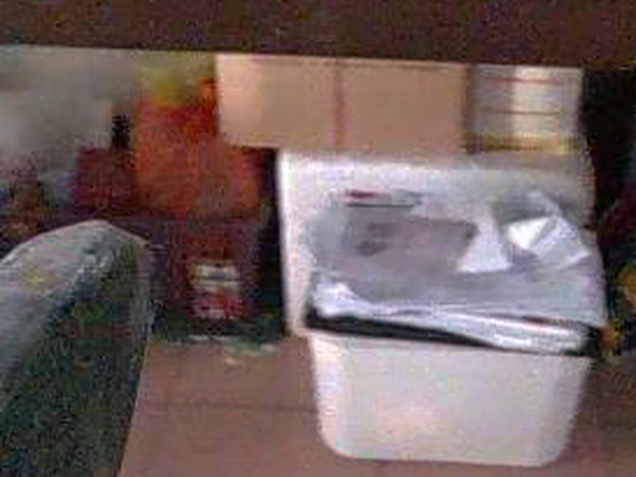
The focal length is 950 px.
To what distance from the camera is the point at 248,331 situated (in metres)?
1.335

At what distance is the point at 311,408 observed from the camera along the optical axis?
1214 millimetres

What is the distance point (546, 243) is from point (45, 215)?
66.8 cm

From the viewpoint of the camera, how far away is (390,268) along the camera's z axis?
1019 millimetres

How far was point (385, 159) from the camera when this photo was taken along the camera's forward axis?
45.38 inches

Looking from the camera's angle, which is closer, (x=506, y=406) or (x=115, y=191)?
(x=506, y=406)

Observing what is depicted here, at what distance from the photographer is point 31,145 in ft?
4.205

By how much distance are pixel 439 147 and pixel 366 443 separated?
0.368m

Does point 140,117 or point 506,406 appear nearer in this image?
point 506,406

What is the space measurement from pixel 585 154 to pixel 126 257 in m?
1.145

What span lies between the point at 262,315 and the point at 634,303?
1.672 feet

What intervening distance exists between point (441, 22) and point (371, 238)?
49.2cm

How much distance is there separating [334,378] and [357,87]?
0.341 m

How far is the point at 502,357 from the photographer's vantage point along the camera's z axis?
99.1 centimetres

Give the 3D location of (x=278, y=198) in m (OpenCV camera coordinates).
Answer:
(-0.050, -0.053, 1.266)

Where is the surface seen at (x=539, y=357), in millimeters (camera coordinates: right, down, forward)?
(235, 126, 983)

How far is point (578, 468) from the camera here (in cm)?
110.9

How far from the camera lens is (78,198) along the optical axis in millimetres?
1258

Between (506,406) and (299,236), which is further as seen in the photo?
(299,236)

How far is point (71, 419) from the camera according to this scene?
0.262 ft

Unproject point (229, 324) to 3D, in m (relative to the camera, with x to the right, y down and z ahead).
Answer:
(-0.121, 0.120, 1.340)
